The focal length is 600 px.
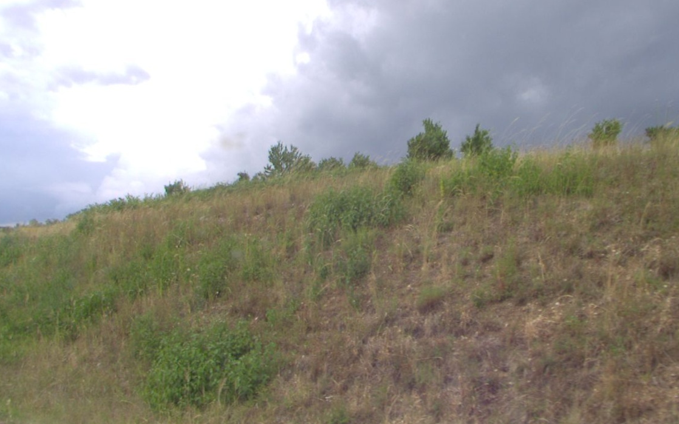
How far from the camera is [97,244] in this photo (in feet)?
47.1

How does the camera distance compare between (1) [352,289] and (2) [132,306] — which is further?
(2) [132,306]

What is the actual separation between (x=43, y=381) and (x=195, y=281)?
2.63m

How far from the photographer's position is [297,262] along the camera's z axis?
374 inches

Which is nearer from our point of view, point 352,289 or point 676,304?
point 676,304

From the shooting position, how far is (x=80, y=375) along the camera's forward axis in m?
8.93

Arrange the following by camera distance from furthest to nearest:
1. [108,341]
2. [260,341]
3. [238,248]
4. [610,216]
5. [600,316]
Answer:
[238,248] → [108,341] → [260,341] → [610,216] → [600,316]

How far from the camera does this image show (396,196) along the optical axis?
31.0ft

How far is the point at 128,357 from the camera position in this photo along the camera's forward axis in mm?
8842

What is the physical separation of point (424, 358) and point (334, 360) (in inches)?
44.4

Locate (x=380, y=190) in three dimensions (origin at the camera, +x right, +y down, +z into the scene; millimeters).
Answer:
(725, -360, 10484)

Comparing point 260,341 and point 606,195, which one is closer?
point 606,195

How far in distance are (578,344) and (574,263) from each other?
56.4 inches

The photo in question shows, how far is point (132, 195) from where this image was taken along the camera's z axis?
46.7m

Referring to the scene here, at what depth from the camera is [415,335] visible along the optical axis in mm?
6850

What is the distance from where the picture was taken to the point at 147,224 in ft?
46.3

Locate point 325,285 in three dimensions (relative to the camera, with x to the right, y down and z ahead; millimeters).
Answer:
(-199, 1019, 8544)

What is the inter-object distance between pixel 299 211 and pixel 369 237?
2437 mm

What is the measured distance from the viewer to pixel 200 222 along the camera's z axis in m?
13.2

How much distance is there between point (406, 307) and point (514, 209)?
210cm

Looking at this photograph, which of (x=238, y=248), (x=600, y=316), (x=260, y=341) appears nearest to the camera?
(x=600, y=316)

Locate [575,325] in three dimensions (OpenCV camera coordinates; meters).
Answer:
(2.38, 1.10, 5.81)

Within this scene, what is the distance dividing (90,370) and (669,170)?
8.52m
